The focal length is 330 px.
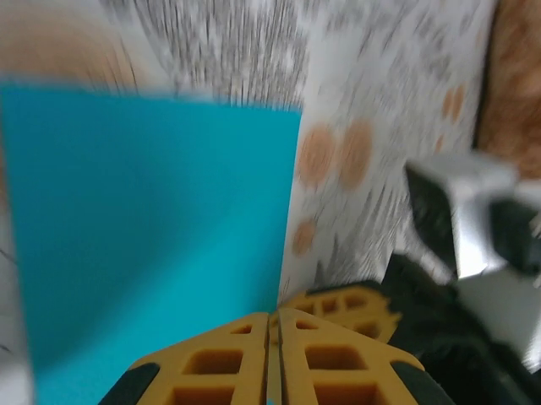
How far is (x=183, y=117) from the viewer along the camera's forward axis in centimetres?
9.3

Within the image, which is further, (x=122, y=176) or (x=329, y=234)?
(x=329, y=234)

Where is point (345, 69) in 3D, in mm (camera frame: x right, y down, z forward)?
(36, -61, 152)

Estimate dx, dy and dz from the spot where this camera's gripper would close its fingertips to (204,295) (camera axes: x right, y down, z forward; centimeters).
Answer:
(-2.4, -0.2, 2.5)

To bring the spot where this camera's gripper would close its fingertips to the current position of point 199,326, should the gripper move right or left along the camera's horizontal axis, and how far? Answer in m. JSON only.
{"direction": "left", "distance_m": 0.026}

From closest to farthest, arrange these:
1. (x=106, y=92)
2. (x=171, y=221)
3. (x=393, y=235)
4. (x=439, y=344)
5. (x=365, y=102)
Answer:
(x=106, y=92), (x=171, y=221), (x=439, y=344), (x=365, y=102), (x=393, y=235)

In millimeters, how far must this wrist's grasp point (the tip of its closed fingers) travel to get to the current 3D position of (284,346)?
25

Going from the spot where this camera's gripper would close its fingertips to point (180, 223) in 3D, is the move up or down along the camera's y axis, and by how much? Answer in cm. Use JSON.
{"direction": "up", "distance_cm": 2.9}

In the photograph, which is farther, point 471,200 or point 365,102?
point 365,102

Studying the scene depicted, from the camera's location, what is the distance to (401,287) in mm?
161

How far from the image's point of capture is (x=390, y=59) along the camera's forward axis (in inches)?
7.34

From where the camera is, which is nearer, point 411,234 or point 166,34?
point 166,34

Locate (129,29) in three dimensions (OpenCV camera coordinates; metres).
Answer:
(-0.032, -0.040, 0.076)

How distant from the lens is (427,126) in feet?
0.89

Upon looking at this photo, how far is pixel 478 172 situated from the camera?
0.12 meters

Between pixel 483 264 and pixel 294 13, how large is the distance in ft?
0.37

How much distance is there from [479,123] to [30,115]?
1.610 ft

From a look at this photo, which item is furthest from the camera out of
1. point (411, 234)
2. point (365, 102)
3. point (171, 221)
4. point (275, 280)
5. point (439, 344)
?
point (411, 234)

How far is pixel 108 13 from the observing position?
0.07m

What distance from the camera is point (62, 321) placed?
0.268ft

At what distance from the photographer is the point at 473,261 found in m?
0.12

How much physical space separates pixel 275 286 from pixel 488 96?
396 mm

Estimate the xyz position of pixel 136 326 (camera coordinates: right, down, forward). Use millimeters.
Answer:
(-39, 37, 99)

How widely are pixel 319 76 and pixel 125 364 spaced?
12.6 centimetres

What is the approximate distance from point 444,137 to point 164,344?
31.5 cm

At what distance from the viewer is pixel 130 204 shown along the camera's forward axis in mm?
87

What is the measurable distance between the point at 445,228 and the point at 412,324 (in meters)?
0.04
